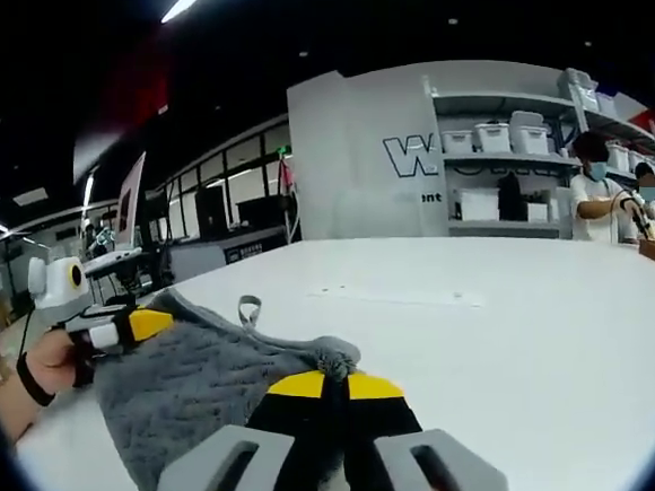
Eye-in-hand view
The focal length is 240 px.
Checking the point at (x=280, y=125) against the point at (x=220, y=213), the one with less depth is the point at (x=220, y=213).
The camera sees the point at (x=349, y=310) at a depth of 1 foot.
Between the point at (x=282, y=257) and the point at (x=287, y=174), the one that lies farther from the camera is the point at (x=287, y=174).
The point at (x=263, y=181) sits 12 feet from the camera.
